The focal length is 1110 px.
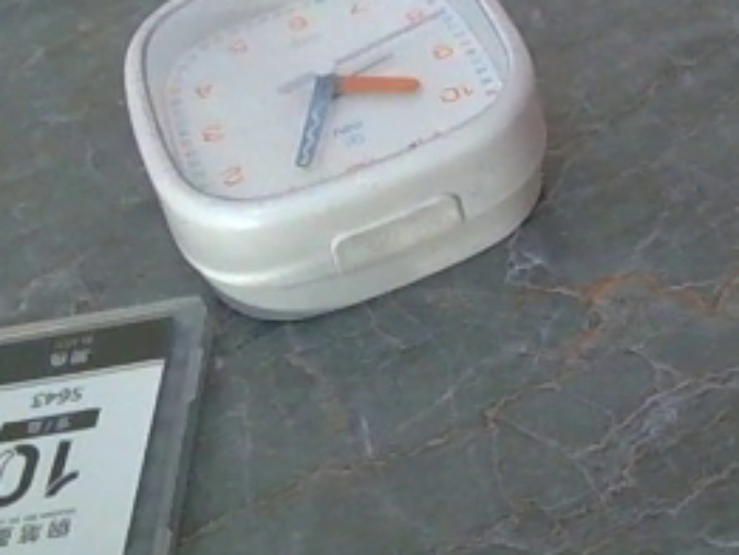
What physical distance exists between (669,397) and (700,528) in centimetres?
3.0

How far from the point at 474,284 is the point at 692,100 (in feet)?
0.28

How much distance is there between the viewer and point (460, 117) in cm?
24.6

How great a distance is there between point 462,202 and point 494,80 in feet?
0.10

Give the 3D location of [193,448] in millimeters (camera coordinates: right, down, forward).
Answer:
(-35, 35, 241)

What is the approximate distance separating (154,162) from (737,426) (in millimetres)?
135

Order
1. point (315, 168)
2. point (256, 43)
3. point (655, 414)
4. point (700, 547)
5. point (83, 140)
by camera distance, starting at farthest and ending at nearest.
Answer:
point (83, 140), point (256, 43), point (315, 168), point (655, 414), point (700, 547)

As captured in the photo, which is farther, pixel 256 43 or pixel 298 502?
pixel 256 43

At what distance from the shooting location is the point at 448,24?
268 millimetres

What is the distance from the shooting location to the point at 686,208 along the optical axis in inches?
10.15

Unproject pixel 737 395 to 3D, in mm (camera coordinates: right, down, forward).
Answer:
(73, 23, 216)

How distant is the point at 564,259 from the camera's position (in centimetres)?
25.5

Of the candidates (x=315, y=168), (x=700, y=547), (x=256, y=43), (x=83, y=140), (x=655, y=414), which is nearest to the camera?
(x=700, y=547)

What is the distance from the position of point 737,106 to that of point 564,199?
2.19 inches

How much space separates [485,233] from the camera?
0.26m

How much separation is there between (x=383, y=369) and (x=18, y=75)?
7.89 inches

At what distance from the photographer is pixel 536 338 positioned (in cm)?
24.0

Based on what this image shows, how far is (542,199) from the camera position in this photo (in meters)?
0.27

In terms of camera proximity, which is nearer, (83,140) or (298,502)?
(298,502)

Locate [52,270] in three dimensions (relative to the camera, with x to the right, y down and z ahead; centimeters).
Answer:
(-8.0, -0.3, 29.9)

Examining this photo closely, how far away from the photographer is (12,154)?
13.56 inches

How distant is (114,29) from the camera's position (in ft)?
1.28
